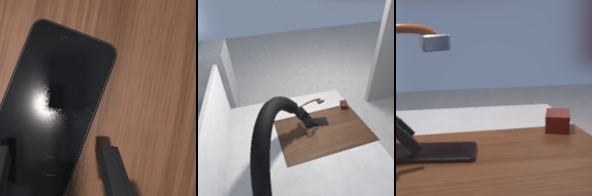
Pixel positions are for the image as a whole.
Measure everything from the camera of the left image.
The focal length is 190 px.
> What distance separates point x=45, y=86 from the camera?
Approximately 14.7 centimeters
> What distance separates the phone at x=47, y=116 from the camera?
Approximately 14.8 centimeters
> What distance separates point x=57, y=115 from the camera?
Approximately 15.0 centimeters
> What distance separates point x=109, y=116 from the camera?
Approximately 16.8 centimeters
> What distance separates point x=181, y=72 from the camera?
Approximately 18.1 centimeters
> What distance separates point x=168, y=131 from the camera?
Approximately 17.9 centimeters
